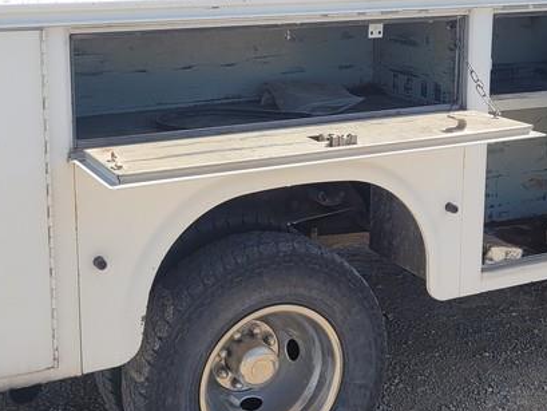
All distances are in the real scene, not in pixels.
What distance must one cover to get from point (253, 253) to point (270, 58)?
3.91 feet

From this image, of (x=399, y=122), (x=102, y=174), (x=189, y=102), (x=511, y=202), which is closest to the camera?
(x=102, y=174)

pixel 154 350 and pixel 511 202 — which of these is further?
pixel 511 202

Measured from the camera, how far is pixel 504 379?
4374 millimetres

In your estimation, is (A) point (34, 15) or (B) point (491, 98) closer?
(A) point (34, 15)

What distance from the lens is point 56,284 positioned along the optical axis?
3019mm

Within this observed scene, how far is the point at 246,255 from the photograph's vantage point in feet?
10.8

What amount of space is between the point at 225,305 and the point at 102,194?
1.75ft

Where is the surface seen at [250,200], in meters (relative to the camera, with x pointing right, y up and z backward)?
(-0.07, 0.02, -3.53)

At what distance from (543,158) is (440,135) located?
5.95ft

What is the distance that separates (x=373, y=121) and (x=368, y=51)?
1.03 m

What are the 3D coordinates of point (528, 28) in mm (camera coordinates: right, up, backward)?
(1185, 819, -4798)

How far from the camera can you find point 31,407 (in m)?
4.19

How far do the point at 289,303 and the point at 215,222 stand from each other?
0.35 metres

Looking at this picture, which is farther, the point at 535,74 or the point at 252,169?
the point at 535,74

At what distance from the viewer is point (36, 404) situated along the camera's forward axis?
13.8 feet

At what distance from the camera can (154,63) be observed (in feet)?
13.2

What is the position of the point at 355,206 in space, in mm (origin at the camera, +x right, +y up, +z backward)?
(310, -4, -3986)

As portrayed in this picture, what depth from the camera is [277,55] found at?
13.9ft

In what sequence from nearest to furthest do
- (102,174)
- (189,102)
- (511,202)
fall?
(102,174)
(189,102)
(511,202)

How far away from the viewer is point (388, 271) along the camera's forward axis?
18.6 ft

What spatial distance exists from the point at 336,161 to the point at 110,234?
698 mm

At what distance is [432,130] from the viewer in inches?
131
